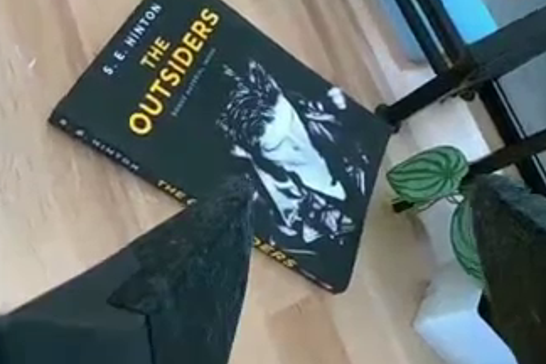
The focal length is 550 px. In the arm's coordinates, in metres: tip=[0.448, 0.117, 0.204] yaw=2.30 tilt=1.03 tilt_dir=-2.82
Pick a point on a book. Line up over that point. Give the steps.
Book: at (196, 103)
Spot straight below the gripper: (94, 336)
Gap right in the picture ≈ 0.032 m
Gap up in the picture ≈ 0.139 m
Picture right, in the arm's axes = (cos(yaw), sin(yaw)) = (cos(2.30), sin(2.30)) = (-0.666, 0.746)
Picture up, in the arm's axes = (-sin(yaw), cos(yaw)) = (-0.746, -0.666)
Move = gap right × picture right + gap up × picture up = 0.032 × (-0.666, 0.746) + 0.139 × (-0.746, -0.666) = (-0.125, -0.069) m
New position = tip + move = (0.448, 0.117) + (-0.125, -0.069) = (0.323, 0.048) m
Length of the move = √((-0.125)² + (-0.069)²) = 0.143 m
Lined up already (within 0.02 m)? 0.143 ≥ 0.02, so no
